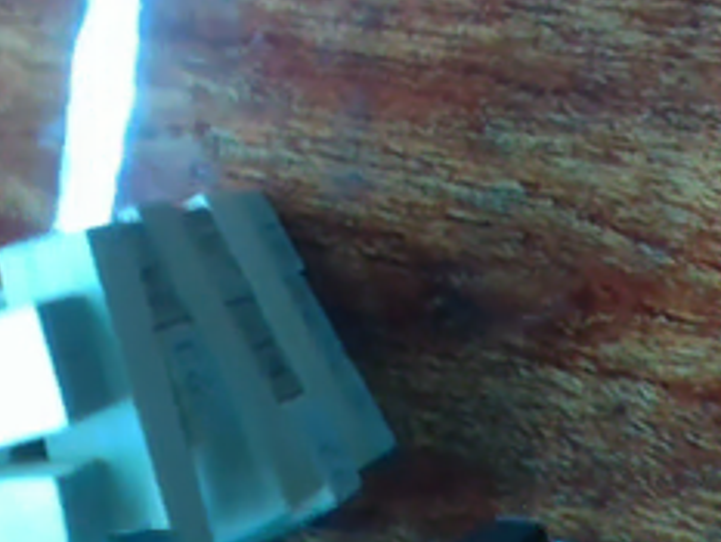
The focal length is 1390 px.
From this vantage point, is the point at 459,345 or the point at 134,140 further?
the point at 134,140

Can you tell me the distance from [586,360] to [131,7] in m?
0.155

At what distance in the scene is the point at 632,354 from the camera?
13.09 inches

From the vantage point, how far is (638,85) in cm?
32.2

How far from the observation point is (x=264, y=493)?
1.021 feet

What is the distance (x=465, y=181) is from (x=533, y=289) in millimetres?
31

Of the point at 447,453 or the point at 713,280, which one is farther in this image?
the point at 447,453

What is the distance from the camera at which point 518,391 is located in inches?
13.62

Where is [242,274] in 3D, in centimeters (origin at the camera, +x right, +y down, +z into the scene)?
(-2.9, 0.1, 33.9)

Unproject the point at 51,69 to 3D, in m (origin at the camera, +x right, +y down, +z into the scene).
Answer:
(-0.088, -0.057, 0.392)

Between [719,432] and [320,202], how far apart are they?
0.372 ft

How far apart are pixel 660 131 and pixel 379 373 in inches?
3.76

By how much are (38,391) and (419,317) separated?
0.110 metres

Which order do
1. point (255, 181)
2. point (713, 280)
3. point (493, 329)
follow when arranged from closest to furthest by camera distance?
point (713, 280) < point (493, 329) < point (255, 181)

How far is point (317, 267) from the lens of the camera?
0.365 metres

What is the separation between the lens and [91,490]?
0.942 ft

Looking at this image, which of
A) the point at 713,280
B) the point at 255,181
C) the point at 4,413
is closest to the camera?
the point at 4,413

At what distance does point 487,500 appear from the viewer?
354mm

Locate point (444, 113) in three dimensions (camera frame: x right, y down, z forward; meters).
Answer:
(0.021, -0.039, 0.344)

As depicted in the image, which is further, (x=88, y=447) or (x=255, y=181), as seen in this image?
(x=255, y=181)

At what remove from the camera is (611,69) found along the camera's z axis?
325 millimetres

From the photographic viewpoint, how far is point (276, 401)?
0.324 meters
